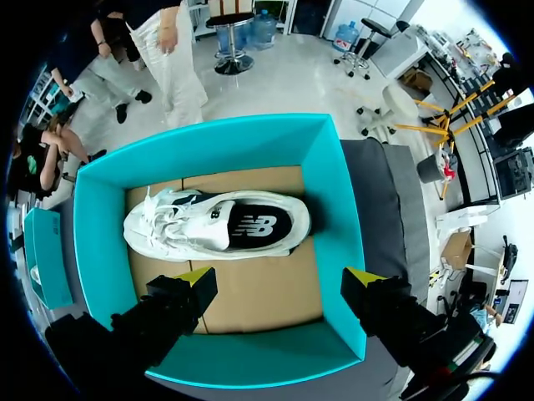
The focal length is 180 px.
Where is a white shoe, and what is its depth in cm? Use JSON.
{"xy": [219, 224], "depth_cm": 16.8}
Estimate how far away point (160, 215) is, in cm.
17.7
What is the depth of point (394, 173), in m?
0.335
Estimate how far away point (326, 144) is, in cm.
18.8
